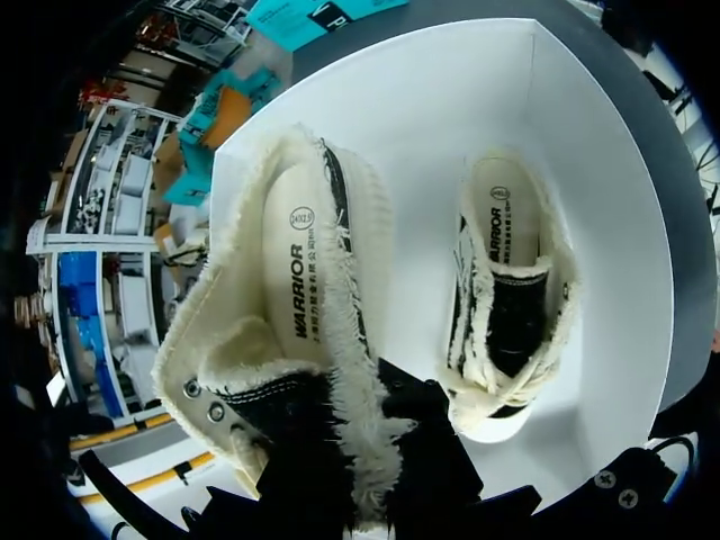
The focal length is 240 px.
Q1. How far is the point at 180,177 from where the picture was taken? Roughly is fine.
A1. Around 98 cm.

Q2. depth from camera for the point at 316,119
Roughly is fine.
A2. Around 17 cm.

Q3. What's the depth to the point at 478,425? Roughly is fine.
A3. Around 16 cm.

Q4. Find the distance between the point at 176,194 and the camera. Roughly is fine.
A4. Around 105 cm.

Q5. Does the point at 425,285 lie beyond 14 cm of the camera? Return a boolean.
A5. True

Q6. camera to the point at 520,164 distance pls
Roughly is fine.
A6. Around 15 cm.

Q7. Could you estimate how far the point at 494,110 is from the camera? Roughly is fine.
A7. Around 18 cm.

